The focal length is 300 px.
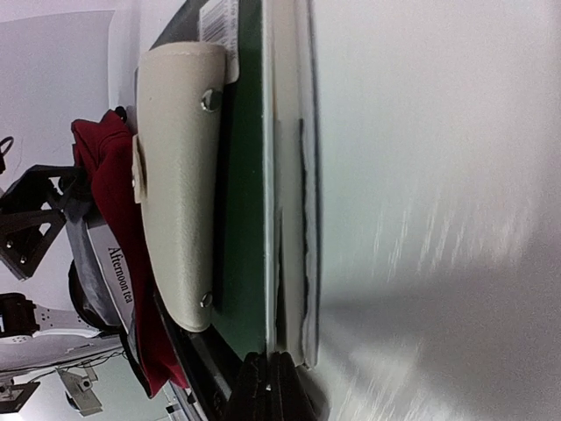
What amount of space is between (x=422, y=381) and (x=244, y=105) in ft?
0.322

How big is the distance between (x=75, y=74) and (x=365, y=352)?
2.826 ft

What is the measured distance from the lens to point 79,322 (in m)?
0.594

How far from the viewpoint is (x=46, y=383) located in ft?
2.794

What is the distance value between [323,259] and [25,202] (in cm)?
34.1

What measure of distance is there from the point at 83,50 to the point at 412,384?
2.927 feet

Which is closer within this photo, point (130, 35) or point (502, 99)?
point (502, 99)

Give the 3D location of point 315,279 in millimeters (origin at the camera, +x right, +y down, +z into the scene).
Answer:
(13, 22, 96)

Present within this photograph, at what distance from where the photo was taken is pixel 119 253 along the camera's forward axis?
0.314 meters

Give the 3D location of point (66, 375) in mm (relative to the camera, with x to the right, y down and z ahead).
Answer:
(-755, 596, 802)

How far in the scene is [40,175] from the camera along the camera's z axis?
279 millimetres

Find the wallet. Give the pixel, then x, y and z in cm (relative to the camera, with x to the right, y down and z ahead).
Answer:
(179, 184), at (-3.9, -1.1, 11.8)

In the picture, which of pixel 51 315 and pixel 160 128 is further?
pixel 51 315

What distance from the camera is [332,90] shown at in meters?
0.073

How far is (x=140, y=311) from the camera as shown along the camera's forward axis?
0.791 feet

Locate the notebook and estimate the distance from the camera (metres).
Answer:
(248,132), 0.096 metres

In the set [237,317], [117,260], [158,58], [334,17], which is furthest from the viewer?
[117,260]

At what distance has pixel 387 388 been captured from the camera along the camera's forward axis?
7.4 centimetres

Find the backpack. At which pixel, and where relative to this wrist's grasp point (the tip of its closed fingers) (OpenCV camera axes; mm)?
(110,174), offset (-161, -86, 167)

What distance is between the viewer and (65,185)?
0.298m
